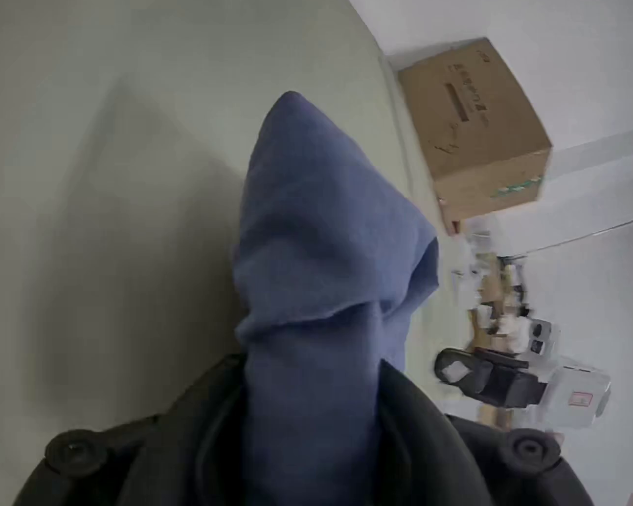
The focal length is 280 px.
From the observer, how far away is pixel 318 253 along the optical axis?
3.59 inches

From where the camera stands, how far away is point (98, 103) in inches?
3.25

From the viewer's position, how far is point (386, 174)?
41.0 cm

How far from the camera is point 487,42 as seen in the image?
32.96 inches

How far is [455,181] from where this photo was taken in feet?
3.031

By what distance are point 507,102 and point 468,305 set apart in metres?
0.779

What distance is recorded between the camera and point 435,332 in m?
0.491

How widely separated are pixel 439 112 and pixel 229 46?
1.049 metres

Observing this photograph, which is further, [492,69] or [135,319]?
[492,69]

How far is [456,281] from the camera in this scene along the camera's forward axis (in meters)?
0.886

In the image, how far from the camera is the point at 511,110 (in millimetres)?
779

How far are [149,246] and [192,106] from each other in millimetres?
82

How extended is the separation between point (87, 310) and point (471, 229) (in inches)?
68.73

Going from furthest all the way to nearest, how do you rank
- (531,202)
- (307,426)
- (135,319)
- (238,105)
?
(531,202), (238,105), (135,319), (307,426)

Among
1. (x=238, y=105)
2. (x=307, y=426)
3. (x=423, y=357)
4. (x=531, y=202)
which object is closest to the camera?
(x=307, y=426)

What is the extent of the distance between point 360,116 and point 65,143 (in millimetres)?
384

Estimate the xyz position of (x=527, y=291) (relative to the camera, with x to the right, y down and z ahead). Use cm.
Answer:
(235.8, 47.9, 254.8)

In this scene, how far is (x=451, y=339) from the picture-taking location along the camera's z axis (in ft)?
2.126

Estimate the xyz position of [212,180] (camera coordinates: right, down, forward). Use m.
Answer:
(-0.054, -0.037, 0.135)

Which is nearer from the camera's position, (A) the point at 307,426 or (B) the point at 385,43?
(A) the point at 307,426

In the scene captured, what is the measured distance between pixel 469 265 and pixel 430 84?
77.0 cm

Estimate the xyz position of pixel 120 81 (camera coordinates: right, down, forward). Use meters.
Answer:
(-0.091, -0.079, 0.091)

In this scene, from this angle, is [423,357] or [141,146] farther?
[423,357]
